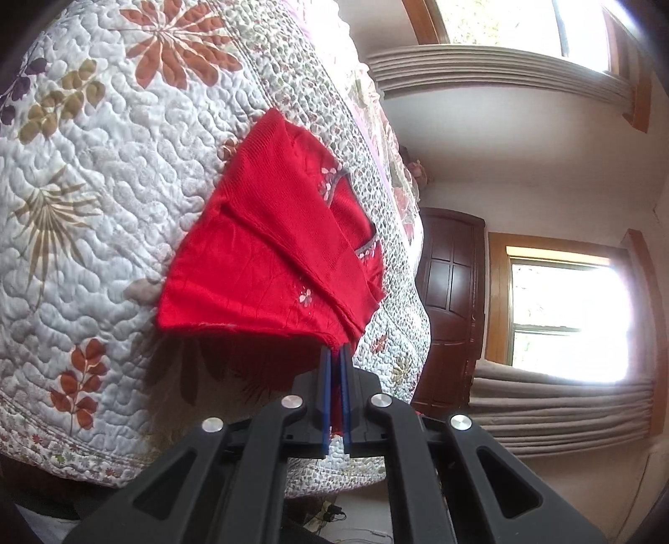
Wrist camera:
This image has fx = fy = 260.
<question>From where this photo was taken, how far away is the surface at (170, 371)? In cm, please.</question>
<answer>From the viewpoint of this photo, the surface at (170, 371) is 22.3 cm away.</answer>
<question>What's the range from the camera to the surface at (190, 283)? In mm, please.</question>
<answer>The surface at (190, 283) has a depth from the camera of 237 mm.</answer>
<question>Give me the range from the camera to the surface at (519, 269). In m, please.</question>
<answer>The z-distance from the camera to the surface at (519, 269) is 1.509 m.</answer>
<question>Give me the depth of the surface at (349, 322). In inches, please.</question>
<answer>The surface at (349, 322) appears at a camera distance of 20.7 in.</answer>
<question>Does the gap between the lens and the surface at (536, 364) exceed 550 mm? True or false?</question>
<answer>true</answer>
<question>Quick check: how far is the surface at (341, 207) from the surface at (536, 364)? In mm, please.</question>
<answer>Measured point to point, the surface at (341, 207) and the surface at (536, 364) are 1618 mm apart.</answer>
